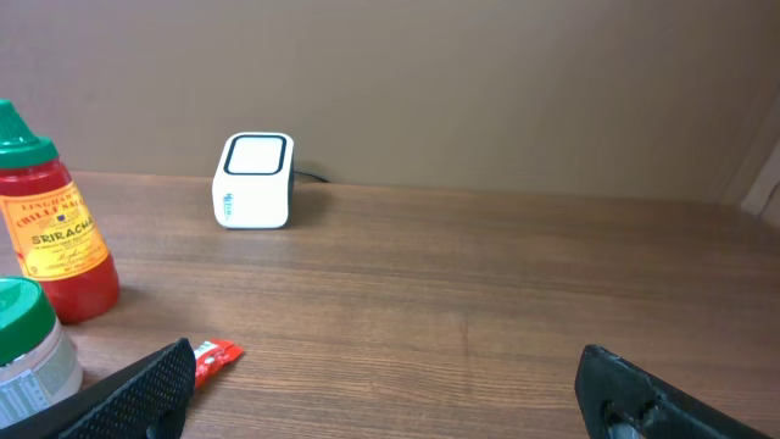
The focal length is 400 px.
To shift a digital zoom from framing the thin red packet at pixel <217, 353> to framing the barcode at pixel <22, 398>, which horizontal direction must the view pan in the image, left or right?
left
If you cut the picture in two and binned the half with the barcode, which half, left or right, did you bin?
left
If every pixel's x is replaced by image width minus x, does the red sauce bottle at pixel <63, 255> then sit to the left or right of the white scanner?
right
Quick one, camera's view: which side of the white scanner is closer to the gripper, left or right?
right
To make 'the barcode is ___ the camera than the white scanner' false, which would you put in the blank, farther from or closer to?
farther from
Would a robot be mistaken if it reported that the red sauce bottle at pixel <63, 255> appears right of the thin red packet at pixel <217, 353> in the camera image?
yes
